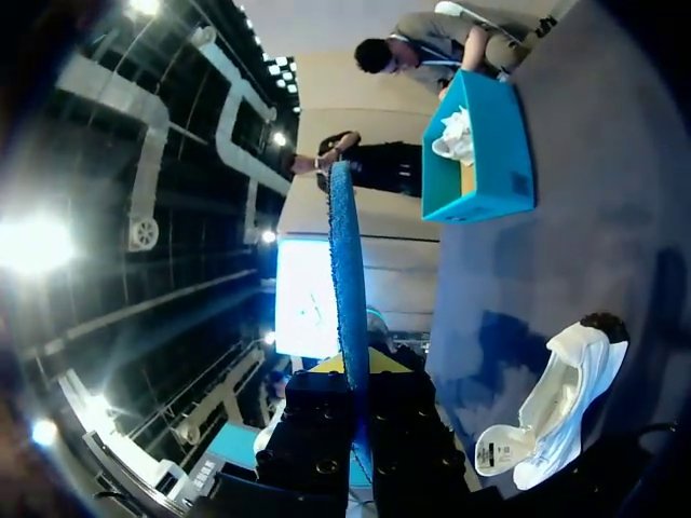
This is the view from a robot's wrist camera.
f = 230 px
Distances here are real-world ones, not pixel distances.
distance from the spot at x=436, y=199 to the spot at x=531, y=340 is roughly 51 cm
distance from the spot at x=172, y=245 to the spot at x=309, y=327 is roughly 286 cm
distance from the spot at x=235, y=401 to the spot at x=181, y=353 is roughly 201 cm
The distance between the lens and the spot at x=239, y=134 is 362 cm.
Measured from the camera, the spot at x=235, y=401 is 400 cm away.
